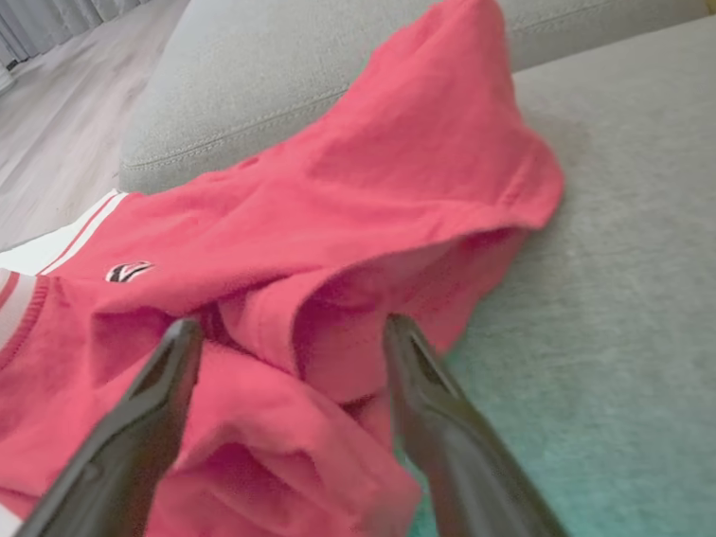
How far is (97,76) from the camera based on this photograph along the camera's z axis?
2.115 metres

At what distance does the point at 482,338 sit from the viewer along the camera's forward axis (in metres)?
0.141

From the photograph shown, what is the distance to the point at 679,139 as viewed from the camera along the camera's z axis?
18.5 centimetres

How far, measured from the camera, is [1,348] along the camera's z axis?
15.8 cm

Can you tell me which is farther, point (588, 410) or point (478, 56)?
point (478, 56)

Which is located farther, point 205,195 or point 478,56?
point 205,195

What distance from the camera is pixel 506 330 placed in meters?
0.142

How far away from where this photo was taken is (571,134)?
0.675ft

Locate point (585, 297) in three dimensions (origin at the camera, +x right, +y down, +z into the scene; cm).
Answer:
(6.4, 0.9, 14.4)

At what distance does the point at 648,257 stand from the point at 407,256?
0.076m

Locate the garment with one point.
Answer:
(295, 334)

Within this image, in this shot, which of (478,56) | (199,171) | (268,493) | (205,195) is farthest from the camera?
(199,171)

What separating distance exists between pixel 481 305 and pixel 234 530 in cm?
9.5

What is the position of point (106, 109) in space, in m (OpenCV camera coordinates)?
(-0.966, -0.619, 1.711)

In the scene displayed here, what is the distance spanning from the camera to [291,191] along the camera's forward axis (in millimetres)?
160

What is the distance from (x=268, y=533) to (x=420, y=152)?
4.93 inches

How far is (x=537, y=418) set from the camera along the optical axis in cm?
12.1

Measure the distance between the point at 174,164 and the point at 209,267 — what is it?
0.352 meters
